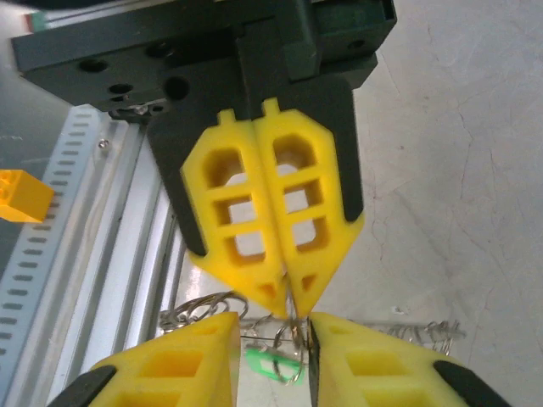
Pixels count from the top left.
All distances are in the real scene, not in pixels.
distance point x=81, y=207 and point x=346, y=365
Approx. 11.5 inches

Which would the camera see as farther away: point x=191, y=63 or point x=81, y=207?
Point x=81, y=207

How far back from the lens is point x=369, y=186?
Approx. 10.8 inches

Farther one, point x=346, y=365 or point x=47, y=98?
Point x=47, y=98

How far away from the viewer does point x=338, y=140 sit?
Approx. 3.4 inches

